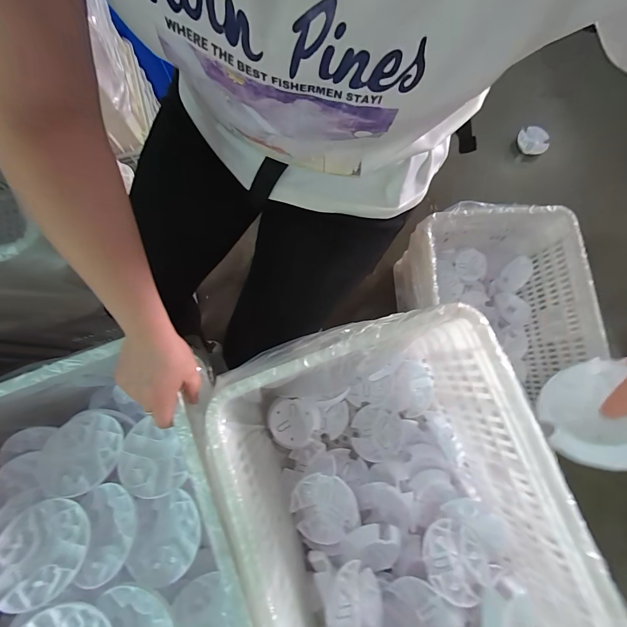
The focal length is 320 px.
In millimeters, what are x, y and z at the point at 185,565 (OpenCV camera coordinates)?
(-155, 304, 389)

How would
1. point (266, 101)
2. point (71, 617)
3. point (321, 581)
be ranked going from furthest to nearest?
point (321, 581) → point (71, 617) → point (266, 101)

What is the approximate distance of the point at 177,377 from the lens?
383 mm

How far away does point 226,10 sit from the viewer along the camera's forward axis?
0.584 ft

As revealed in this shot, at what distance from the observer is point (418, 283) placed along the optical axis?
78.3 cm

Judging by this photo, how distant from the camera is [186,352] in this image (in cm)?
39.4

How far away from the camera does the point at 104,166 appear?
27.8 centimetres

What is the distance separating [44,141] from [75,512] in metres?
0.43

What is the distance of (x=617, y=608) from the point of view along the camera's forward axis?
35.0 centimetres

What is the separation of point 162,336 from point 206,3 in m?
0.30

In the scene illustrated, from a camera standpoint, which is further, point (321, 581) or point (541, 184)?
point (541, 184)

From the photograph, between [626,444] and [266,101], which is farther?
[626,444]

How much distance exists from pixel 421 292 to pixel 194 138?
56.7 cm

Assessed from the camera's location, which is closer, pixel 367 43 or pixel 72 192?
pixel 367 43

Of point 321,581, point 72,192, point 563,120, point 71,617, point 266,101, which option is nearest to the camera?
point 266,101

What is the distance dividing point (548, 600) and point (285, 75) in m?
0.72

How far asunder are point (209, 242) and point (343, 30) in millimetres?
366

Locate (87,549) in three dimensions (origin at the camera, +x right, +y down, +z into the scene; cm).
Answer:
(-27.2, 28.4, 38.8)

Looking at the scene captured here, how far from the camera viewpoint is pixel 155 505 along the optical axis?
429 millimetres

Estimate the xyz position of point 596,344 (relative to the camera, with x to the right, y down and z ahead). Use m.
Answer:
(0.628, 0.070, 0.715)

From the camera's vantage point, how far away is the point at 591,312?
727mm

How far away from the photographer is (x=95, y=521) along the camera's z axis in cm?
41.1

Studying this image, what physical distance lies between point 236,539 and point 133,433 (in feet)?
0.67
